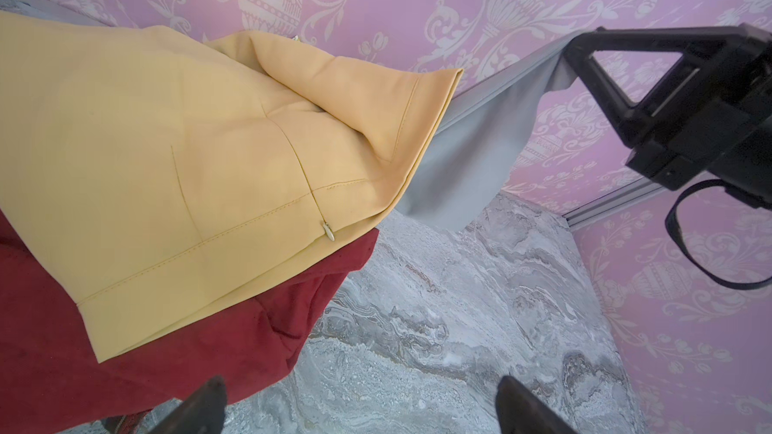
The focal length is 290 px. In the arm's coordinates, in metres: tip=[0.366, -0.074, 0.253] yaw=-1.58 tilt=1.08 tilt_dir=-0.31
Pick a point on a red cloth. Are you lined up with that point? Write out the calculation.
Red cloth: at (30, 385)
Spot straight below the gripper: (233, 406)
Gap right in the image: about -0.127 m
Gap up in the image: about 0.009 m
Image right, in the arm's axes = (cos(yaw), sin(yaw)) = (cos(-1.58), sin(-1.58)) = (-0.009, -1.000)
Image up, in the arm's axes = (-sin(yaw), cos(yaw)) = (1.000, -0.009)
Move = gap right * image right + gap up * image up = -0.127 * (-0.009, -1.000) + 0.009 * (1.000, -0.009) = (0.010, 0.127) m
Target = tip + move = (0.366, -0.074) + (0.010, 0.127) = (0.376, 0.053) m
Distance to move = sqrt(0.010^2 + 0.127^2) = 0.127 m
Lined up (within 0.02 m)? 0.127 >= 0.02, so no
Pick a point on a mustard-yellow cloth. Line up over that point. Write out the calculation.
Mustard-yellow cloth: at (169, 159)
Spot straight below the gripper: (233, 406)
Gap right in the image: about -0.094 m
Gap up in the image: about 0.145 m
Image right, in the arm's axes = (cos(yaw), sin(yaw)) = (cos(-1.58), sin(-1.58)) = (-0.009, -1.000)
Image up, in the arm's axes = (-sin(yaw), cos(yaw)) = (1.000, -0.009)
Move = gap right * image right + gap up * image up = -0.094 * (-0.009, -1.000) + 0.145 * (1.000, -0.009) = (0.146, 0.093) m
Target = tip + move = (0.366, -0.074) + (0.146, 0.093) = (0.512, 0.019) m
Distance to move = sqrt(0.146^2 + 0.093^2) = 0.173 m
Lined up before the move (within 0.02 m)? 0.173 >= 0.02, so no
